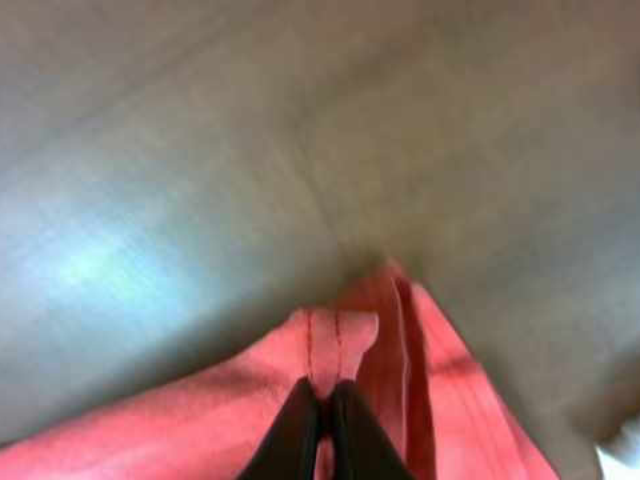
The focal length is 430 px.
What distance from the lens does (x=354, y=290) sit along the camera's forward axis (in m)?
0.215

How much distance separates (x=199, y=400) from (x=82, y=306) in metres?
0.085

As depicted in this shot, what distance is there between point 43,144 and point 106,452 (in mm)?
176

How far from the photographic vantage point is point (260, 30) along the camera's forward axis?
0.661 ft

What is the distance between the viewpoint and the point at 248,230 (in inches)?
8.65

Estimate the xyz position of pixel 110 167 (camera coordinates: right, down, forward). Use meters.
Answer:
(-0.109, -0.038, 0.228)

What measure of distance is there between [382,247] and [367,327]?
0.039m

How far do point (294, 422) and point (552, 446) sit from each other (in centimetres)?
19.9

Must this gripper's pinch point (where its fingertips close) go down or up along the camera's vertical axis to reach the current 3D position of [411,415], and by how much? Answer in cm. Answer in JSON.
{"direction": "down", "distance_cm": 5.3}

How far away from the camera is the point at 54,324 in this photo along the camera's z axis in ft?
0.826

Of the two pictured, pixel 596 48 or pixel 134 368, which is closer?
pixel 596 48

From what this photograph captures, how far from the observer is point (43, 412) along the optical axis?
265 millimetres

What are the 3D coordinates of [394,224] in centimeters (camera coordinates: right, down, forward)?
(3.5, -0.7, 20.6)

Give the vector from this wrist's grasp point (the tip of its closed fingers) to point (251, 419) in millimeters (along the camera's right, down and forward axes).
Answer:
(-39, 60, 134)

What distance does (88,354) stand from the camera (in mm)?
251

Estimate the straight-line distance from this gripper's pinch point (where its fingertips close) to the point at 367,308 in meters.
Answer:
0.119

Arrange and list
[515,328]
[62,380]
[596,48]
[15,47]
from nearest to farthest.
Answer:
[596,48] → [515,328] → [15,47] → [62,380]

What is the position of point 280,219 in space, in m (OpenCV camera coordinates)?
(-0.019, -0.010, 0.216)

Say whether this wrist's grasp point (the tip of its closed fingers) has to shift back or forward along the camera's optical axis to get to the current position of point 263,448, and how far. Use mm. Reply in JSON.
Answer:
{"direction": "back", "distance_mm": 32}

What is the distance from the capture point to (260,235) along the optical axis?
21.9cm

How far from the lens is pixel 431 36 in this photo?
7.42 inches

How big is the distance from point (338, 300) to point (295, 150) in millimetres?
77

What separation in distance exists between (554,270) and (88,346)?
0.822 feet

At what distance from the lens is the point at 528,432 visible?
0.212 metres

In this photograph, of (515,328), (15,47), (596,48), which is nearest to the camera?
(596,48)

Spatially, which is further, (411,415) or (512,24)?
(411,415)

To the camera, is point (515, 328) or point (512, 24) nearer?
point (512, 24)
